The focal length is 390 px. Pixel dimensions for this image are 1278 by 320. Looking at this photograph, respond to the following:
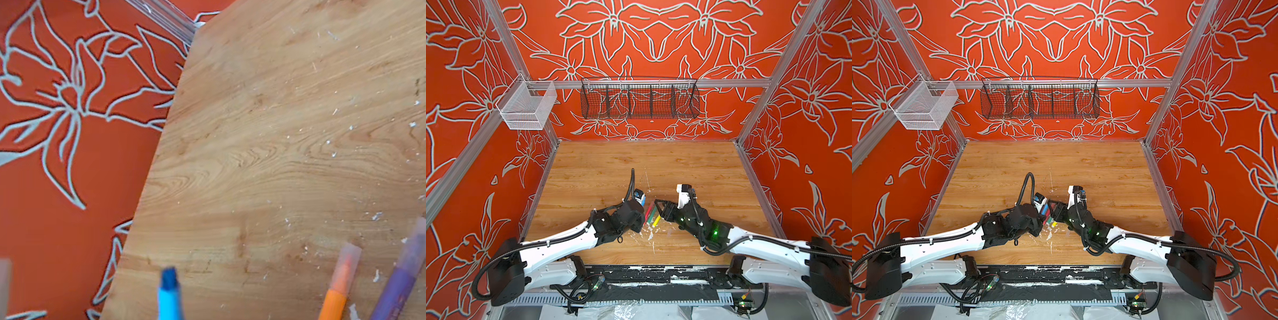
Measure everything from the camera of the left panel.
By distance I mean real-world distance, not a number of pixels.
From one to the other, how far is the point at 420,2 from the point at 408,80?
80 millimetres

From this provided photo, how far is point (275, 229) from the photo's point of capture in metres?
0.381

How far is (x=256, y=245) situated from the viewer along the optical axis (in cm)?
39.7

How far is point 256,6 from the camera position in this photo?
24.92 inches

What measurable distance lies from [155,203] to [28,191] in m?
0.196

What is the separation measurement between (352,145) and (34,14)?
0.601 metres

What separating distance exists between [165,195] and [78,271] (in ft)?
0.653

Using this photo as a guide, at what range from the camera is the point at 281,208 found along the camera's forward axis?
388 mm

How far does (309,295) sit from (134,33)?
0.643 meters

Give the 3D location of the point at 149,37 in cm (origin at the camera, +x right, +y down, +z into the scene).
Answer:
(-12.1, -23.0, 82.9)

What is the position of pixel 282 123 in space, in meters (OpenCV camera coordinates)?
(0.083, -0.039, 0.444)

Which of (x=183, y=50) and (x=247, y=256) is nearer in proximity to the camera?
(x=247, y=256)

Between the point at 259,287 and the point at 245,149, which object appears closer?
the point at 259,287

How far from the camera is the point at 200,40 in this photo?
2.576 feet

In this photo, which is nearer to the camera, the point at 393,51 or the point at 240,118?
the point at 393,51

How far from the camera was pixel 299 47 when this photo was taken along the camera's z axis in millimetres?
481

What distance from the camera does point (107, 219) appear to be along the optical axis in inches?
28.53

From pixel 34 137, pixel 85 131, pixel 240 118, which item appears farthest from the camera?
pixel 85 131

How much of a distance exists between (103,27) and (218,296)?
556 mm

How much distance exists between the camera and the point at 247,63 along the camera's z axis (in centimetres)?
58.0

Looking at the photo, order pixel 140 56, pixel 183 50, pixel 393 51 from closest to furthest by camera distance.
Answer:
pixel 393 51, pixel 140 56, pixel 183 50

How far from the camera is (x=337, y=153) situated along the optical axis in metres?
0.352

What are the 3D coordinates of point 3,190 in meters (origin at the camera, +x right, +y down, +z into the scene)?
(-0.310, 0.045, 0.651)
